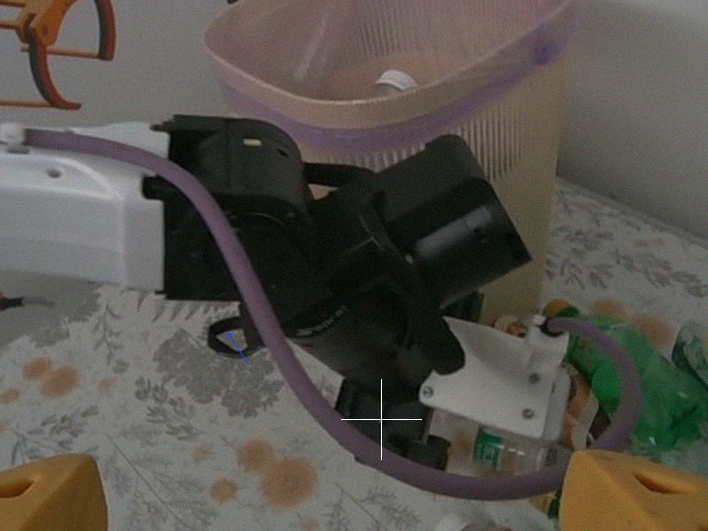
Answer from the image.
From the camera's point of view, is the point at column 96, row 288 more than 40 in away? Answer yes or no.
no
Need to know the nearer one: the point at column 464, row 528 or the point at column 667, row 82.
the point at column 464, row 528
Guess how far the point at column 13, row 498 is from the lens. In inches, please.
3.0 in
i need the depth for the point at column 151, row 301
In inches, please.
30.0 in
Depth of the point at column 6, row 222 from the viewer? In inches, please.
10.4 in
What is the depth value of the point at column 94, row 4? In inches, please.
28.5 in
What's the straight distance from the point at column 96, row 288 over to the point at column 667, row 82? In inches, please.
25.8 in
